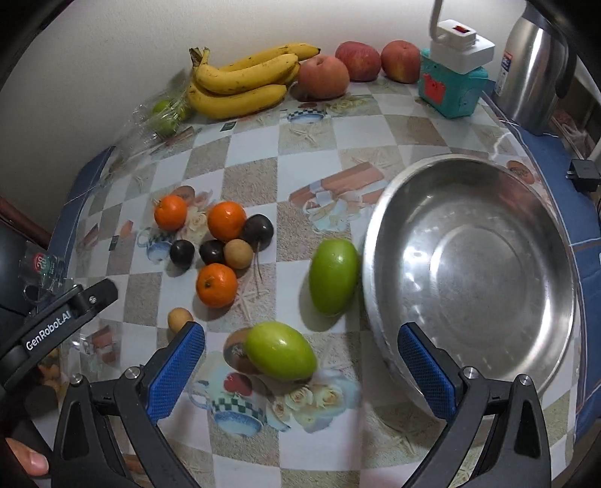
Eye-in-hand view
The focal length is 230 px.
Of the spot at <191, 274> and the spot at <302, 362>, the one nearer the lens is the spot at <302, 362>.
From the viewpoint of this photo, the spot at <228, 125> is 28.6 centimetres away.
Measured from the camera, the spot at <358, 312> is 17.1 centimetres away.
